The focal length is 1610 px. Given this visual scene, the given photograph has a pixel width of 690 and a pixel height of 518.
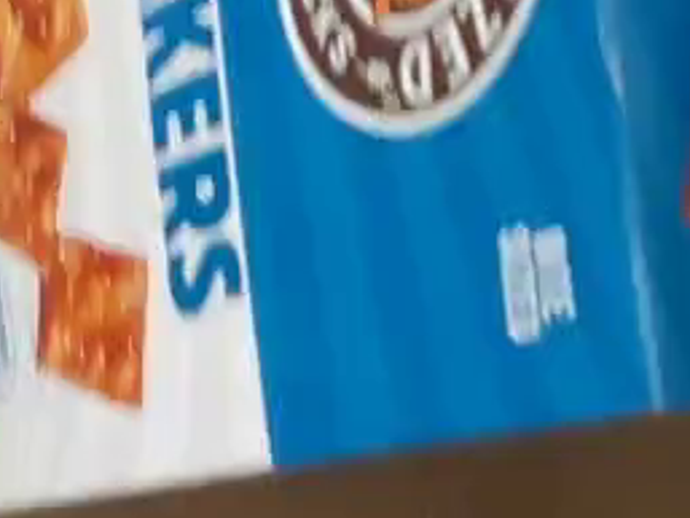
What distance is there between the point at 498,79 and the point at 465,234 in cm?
2.0

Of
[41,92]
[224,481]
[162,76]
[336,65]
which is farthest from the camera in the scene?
[224,481]

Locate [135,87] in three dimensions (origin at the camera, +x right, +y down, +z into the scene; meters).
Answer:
(-0.035, -0.029, 0.271)

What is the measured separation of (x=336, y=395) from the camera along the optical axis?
0.749ft

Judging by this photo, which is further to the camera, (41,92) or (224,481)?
(224,481)

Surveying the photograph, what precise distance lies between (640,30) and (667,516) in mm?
307

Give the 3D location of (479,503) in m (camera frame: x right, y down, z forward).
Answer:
(0.036, 0.064, 0.432)

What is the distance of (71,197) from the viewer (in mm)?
288

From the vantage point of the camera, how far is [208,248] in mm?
254

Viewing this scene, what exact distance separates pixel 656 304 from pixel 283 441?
0.250ft

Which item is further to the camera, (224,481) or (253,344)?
(224,481)

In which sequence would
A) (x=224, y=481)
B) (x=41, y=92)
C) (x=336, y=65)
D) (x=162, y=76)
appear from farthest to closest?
(x=224, y=481) → (x=41, y=92) → (x=162, y=76) → (x=336, y=65)

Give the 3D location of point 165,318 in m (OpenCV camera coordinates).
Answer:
(-0.029, 0.009, 0.264)

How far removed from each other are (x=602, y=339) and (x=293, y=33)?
0.248 feet

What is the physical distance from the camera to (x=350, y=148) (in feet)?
0.74

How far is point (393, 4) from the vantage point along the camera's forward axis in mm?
220

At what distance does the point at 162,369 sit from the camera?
0.27 meters

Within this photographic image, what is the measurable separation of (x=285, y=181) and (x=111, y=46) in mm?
56

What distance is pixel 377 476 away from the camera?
415 millimetres

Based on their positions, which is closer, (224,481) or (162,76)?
(162,76)

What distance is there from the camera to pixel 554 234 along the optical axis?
194mm

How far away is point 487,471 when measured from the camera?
0.44 metres
